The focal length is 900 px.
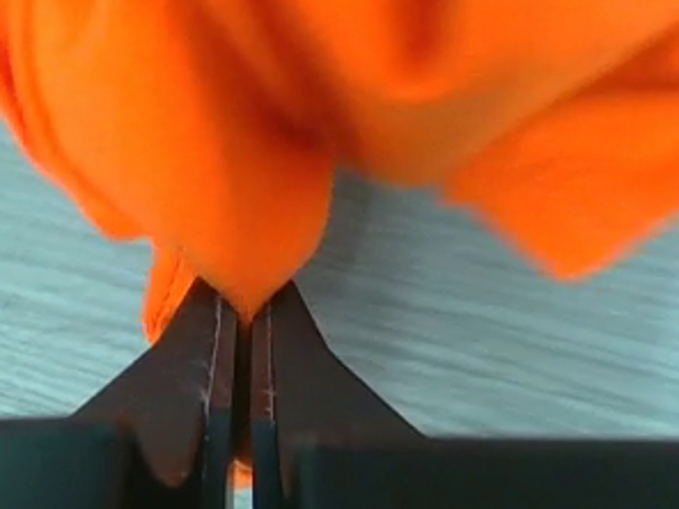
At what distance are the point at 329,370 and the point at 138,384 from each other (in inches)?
0.84

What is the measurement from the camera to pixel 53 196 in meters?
0.19

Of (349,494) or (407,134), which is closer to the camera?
(349,494)

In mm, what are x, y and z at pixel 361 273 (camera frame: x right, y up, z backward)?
(4, -4, -181)

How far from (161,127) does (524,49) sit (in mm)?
54

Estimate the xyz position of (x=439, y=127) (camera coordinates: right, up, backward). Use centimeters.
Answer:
(1.6, 2.0, -14.3)

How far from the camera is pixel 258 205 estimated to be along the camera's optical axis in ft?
0.45

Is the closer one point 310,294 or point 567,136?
point 567,136

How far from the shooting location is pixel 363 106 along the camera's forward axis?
5.52 inches

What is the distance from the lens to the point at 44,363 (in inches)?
7.76

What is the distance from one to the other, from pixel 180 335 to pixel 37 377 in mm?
100

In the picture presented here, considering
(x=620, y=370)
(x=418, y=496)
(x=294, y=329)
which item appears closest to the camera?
(x=418, y=496)

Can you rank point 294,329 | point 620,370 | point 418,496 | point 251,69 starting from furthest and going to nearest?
point 620,370
point 251,69
point 294,329
point 418,496

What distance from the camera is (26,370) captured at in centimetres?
19.8

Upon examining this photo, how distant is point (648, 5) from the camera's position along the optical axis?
0.13 m

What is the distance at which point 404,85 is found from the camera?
0.14 metres

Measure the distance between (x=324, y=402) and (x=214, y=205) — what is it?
0.151ft

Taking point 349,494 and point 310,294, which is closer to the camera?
point 349,494

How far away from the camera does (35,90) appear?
15.1 centimetres

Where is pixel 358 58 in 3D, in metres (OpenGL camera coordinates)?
(0.003, 0.029, -0.134)

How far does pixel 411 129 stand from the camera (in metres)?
0.14

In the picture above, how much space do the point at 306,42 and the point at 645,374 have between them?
92mm

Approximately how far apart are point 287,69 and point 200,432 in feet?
0.23
